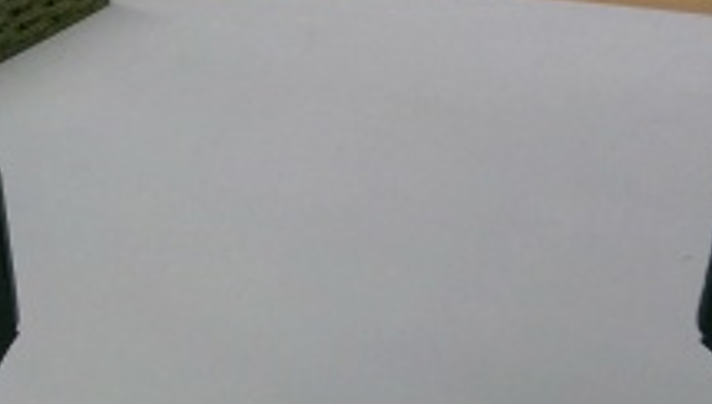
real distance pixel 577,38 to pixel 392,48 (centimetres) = 10.5
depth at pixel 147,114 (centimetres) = 38.2
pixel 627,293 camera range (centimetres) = 25.5
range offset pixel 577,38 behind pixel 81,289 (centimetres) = 14.6
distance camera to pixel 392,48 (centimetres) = 42.5
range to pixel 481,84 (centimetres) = 38.2
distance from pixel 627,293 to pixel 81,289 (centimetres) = 19.7
